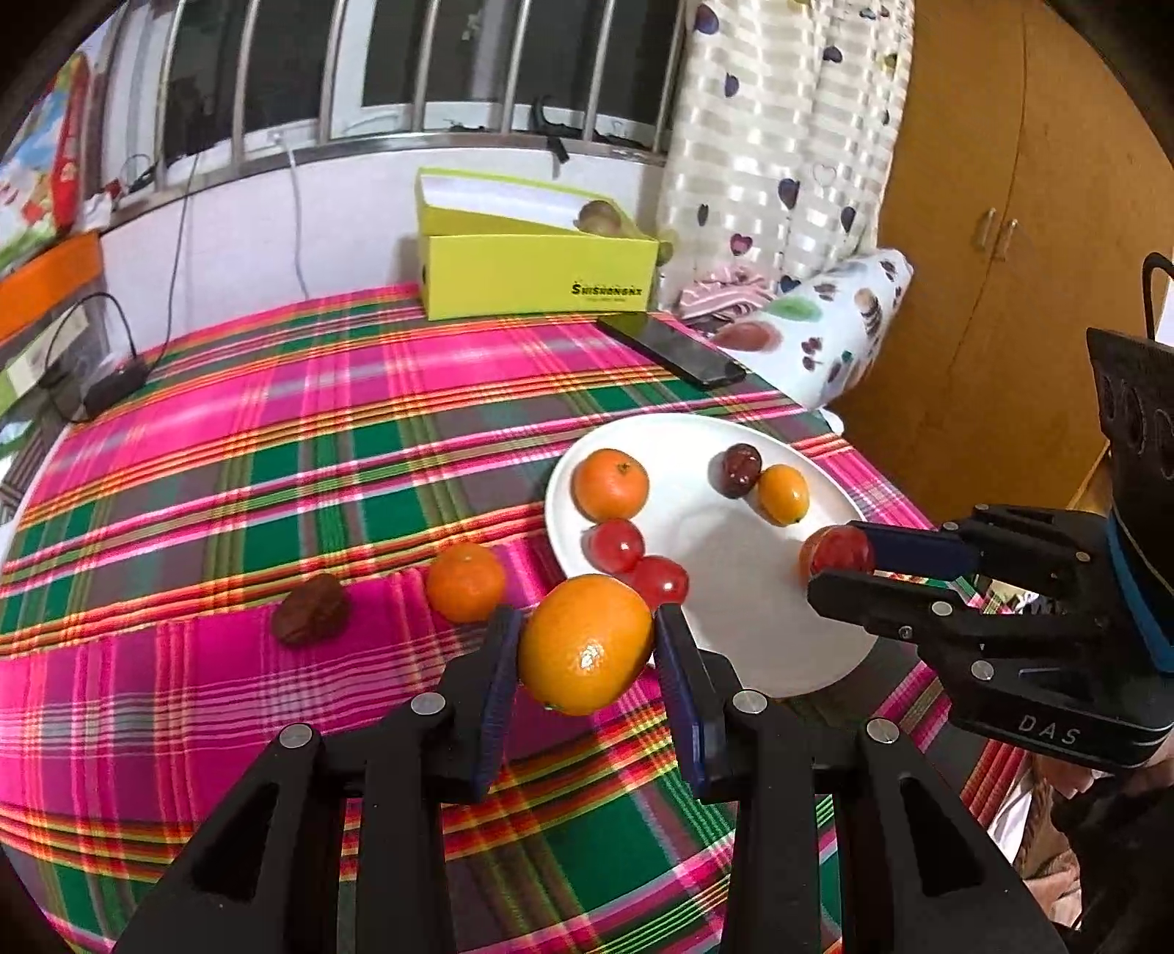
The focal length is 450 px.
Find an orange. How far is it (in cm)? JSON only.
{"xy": [585, 647], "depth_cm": 10.0}
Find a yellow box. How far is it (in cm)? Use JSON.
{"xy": [503, 243], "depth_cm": 40.8}
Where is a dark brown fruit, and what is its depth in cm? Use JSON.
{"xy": [315, 610], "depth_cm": 16.4}
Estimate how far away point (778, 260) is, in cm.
75.5
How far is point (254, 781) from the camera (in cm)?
4.9
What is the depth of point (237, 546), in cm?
19.8
